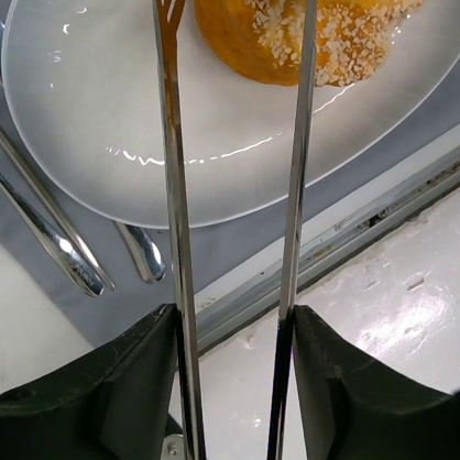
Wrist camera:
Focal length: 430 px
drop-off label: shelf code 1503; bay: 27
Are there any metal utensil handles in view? Yes, some shiny metal handles can be seen.
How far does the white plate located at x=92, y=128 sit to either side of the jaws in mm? That's 88 mm to the left.
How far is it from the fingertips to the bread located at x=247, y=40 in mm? Around 148 mm, I'd say.
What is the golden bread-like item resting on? A white plate
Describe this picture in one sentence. A gripper with two long metal prongs reaches over a white plate holding a golden bread-like item with pale flakes on top, with metal utensil handles beside the plate on a grey surface.
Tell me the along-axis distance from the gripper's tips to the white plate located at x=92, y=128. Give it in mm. Still 146 mm.
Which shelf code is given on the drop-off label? Shelf code 1503
